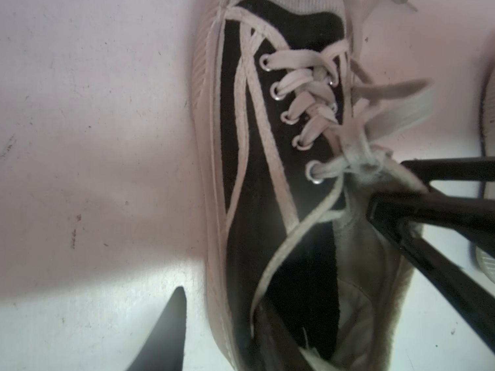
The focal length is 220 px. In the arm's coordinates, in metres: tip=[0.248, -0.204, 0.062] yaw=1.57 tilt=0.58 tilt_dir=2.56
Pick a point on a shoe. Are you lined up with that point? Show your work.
Shoe: at (293, 59)
Where the gripper would land: (189, 259)
Error right in the image: about 0.039 m
Error up in the image: about 0.104 m
Image right, in the arm's axes = (cos(yaw), sin(yaw)) = (cos(1.57), sin(1.57)) = (0.001, 1.000)
Image up, in the arm's axes = (-sin(yaw), cos(yaw)) = (-1.000, 0.001)
Move = error right * image right + error up * image up = 0.039 * (0.001, 1.000) + 0.104 * (-1.000, 0.001) = (-0.104, 0.039) m
Goal = tip + move = (0.248, -0.204) + (-0.104, 0.039) = (0.144, -0.165) m
Length of the move = sqrt((-0.104)^2 + 0.039^2) = 0.111 m
Lined up (within 0.02 m)? 0.111 >= 0.02, so no
